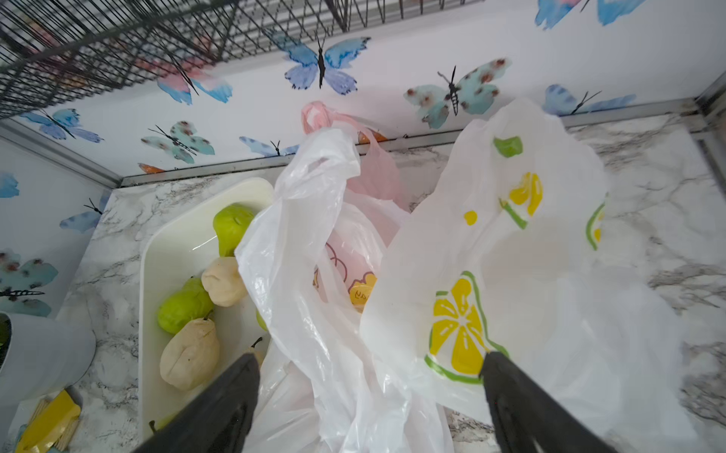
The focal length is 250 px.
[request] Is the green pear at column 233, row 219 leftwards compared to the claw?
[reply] Yes.
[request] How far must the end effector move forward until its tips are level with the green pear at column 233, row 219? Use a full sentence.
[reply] The forward offset of the green pear at column 233, row 219 from the gripper's fingertips along the gripper's pointing direction is 30 centimetres.
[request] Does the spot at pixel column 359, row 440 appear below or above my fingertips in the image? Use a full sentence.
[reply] The spot at pixel column 359, row 440 appears below the fingertips in the image.
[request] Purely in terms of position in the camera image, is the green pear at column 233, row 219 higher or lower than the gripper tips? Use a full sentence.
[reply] In the camera image, the green pear at column 233, row 219 appears higher than the gripper tips.
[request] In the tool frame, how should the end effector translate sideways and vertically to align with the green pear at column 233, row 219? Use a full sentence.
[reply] The sideways and vertical offset from the gripper's axis to the green pear at column 233, row 219 is 21 centimetres left and 8 centimetres down.
